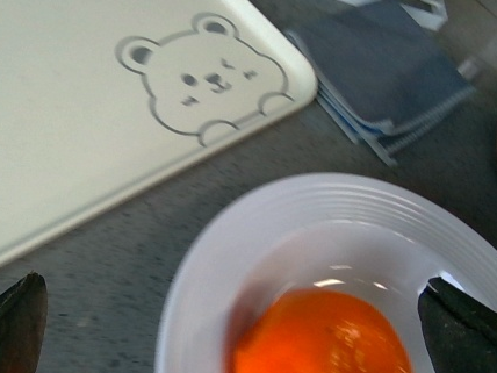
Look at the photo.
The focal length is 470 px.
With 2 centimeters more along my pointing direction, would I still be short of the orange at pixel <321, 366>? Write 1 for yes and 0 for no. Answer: 1
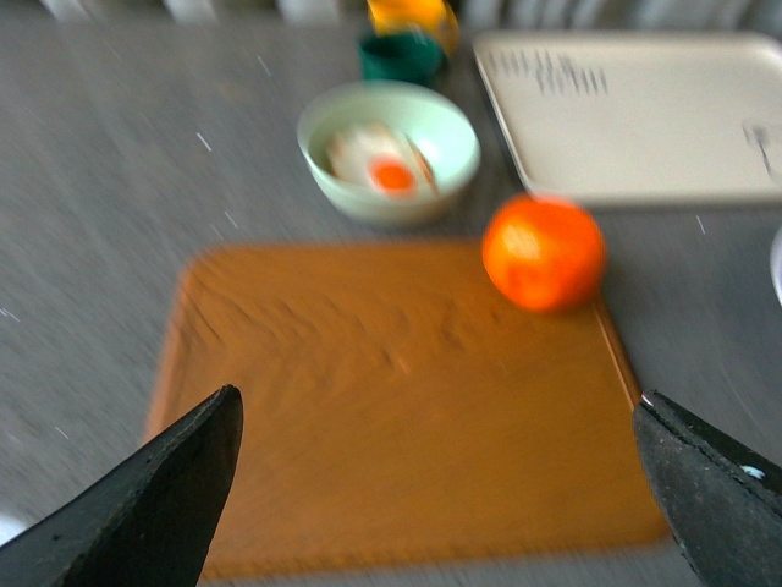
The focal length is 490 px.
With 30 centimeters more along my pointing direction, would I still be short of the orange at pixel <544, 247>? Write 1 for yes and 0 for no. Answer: 0
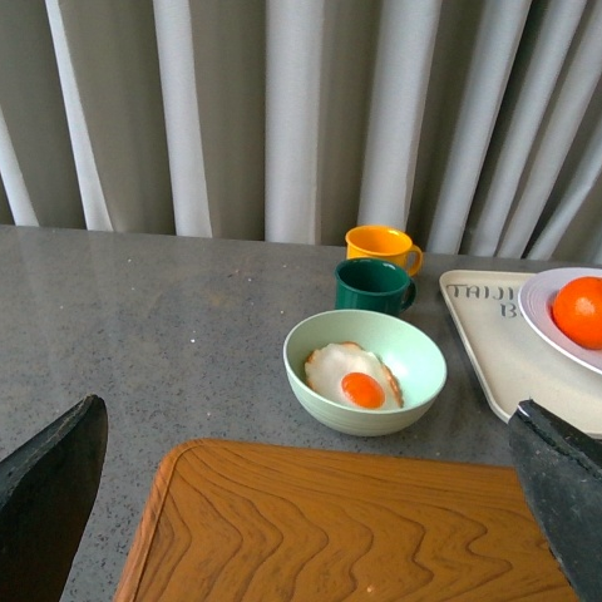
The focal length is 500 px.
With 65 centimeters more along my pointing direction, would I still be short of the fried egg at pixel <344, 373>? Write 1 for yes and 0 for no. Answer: 0
